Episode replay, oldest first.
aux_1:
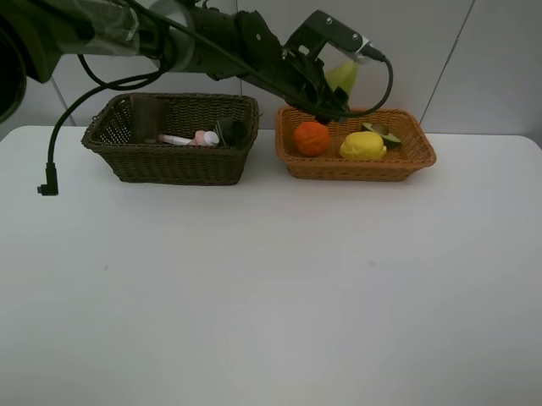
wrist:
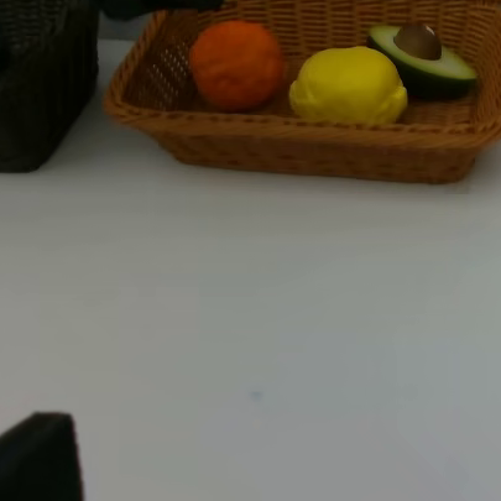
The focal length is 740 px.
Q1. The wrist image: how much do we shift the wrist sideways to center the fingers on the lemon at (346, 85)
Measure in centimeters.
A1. Left by 0.9 centimeters

